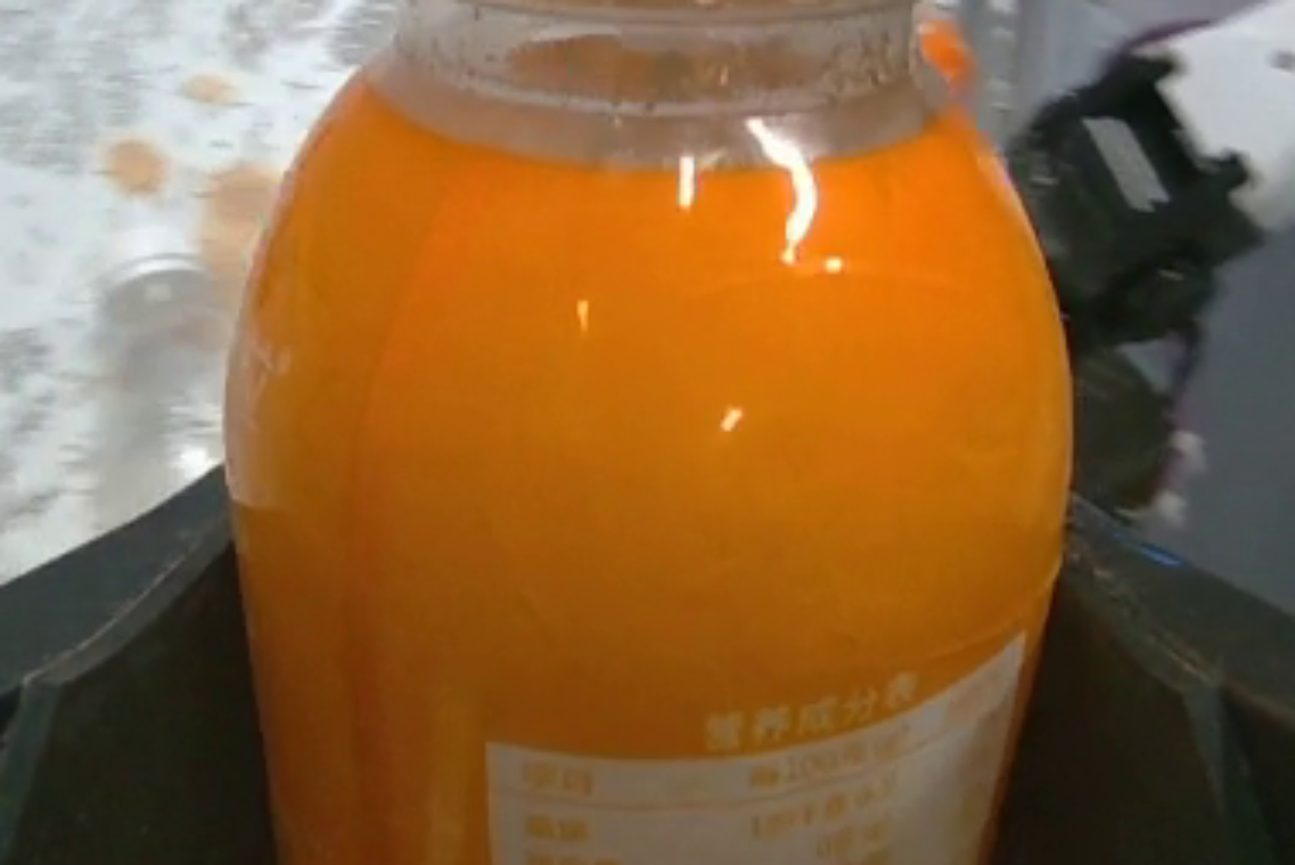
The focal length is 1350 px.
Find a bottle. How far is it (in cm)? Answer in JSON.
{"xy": [650, 394], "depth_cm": 7.6}
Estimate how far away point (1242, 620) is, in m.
0.090
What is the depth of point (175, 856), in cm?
8.9
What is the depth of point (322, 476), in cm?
8.4
